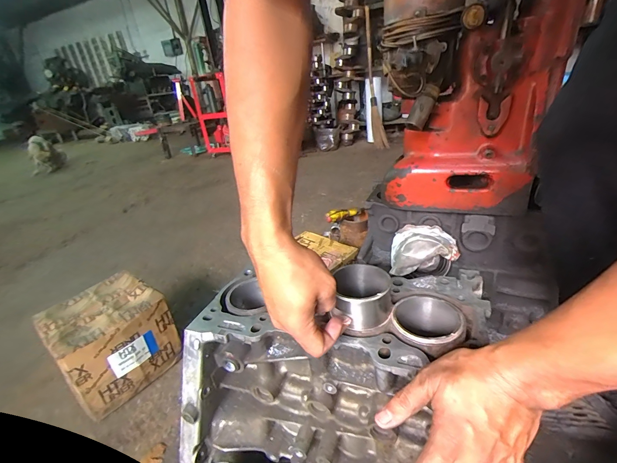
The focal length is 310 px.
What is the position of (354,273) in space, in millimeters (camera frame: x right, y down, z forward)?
(62, 56, 413)

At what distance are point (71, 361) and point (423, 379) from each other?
1.983 ft

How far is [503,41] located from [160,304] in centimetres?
80.2

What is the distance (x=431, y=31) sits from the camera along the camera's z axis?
1.755 feet

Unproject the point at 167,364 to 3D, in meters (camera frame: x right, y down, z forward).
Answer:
(-0.320, 0.301, 0.693)

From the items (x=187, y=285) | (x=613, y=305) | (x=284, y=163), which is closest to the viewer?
(x=613, y=305)

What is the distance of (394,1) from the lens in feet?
1.83

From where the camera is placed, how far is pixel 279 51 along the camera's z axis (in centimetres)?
26.9

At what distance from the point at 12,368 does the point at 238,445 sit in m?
0.74

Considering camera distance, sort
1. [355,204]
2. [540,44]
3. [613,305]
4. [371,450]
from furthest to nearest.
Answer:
[355,204] → [540,44] → [371,450] → [613,305]

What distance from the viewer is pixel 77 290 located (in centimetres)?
112.8

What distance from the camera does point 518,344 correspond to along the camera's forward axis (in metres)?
0.24

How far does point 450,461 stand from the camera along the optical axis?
0.24m

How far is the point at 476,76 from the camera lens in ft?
1.77

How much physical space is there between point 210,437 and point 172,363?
1.076 ft

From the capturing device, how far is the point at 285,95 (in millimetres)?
282

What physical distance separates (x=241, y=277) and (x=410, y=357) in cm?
29.1

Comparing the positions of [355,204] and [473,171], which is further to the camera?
[355,204]

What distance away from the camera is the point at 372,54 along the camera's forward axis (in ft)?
7.62

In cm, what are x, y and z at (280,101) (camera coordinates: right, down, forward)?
(-2.5, -11.9, 28.0)

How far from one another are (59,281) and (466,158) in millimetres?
1366

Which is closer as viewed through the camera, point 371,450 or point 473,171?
point 371,450

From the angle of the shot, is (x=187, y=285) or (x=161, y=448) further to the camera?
(x=187, y=285)
